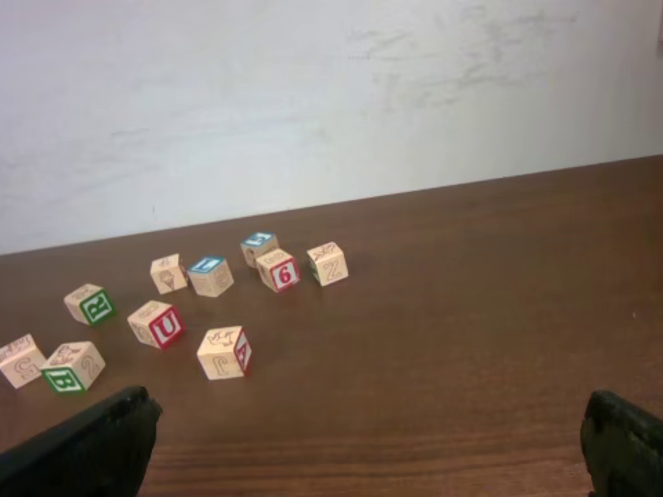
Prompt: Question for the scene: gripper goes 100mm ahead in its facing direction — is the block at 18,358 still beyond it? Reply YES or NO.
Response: YES.

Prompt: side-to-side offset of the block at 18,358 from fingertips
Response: It comes to 12.1in to the left.

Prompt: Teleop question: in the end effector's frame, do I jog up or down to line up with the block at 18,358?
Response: Move down.

